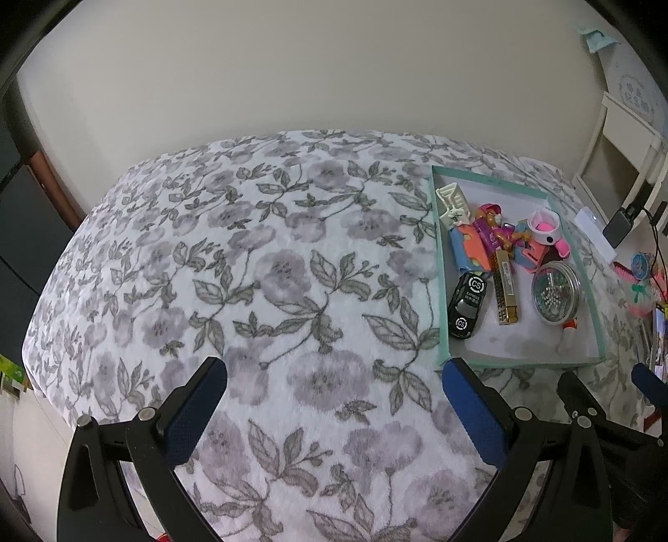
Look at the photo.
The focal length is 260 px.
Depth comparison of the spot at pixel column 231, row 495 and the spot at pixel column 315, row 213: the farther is the spot at pixel column 315, row 213.
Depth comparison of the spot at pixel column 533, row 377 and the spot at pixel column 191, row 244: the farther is the spot at pixel column 191, row 244.
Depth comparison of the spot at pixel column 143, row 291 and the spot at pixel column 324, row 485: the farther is the spot at pixel column 143, row 291.
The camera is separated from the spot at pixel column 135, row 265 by 323 millimeters.
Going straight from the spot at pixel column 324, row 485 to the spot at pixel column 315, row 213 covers 316 millimeters.
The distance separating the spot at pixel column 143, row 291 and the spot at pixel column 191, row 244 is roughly 100 millimeters.
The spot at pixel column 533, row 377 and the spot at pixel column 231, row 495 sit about 319 millimeters from each other.
